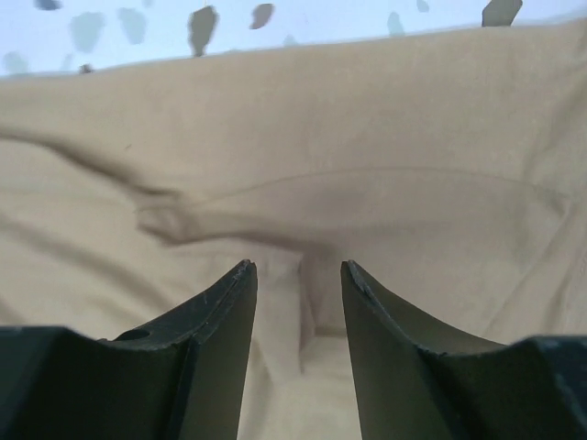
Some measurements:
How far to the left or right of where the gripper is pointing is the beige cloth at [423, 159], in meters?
0.061 metres to the right.
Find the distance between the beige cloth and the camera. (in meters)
0.177 metres.
